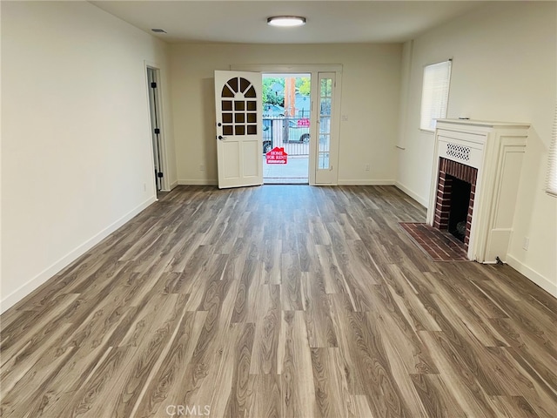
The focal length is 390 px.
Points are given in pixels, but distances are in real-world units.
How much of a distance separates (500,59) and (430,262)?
2.14 m

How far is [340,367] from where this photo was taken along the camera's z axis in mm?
2195

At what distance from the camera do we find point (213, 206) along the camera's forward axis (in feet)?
18.9

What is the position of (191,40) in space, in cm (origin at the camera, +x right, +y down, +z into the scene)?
(-143, -275, 630)

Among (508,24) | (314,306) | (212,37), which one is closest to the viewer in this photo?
(314,306)

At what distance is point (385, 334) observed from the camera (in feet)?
8.25

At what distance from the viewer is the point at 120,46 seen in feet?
15.6

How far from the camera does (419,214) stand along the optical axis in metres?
5.35

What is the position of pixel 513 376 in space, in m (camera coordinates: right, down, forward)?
(1.30, 0.92, 2.12)

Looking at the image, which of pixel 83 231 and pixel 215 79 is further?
pixel 215 79

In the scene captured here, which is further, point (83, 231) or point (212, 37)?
point (212, 37)

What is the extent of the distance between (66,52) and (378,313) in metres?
3.57

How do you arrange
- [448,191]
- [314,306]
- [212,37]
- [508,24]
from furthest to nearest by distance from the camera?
[212,37], [448,191], [508,24], [314,306]

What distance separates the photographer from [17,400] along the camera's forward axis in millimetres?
1944

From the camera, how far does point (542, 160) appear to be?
3.19m

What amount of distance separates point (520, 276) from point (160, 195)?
5.19 m

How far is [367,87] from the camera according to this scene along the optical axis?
6922mm

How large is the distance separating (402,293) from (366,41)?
4816 millimetres

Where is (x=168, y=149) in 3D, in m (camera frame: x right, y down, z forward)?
(-1.93, -1.04, 6.75)

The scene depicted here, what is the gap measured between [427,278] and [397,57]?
4814mm

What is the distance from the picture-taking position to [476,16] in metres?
4.30

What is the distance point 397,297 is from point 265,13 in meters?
3.42

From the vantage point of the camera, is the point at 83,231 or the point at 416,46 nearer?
the point at 83,231
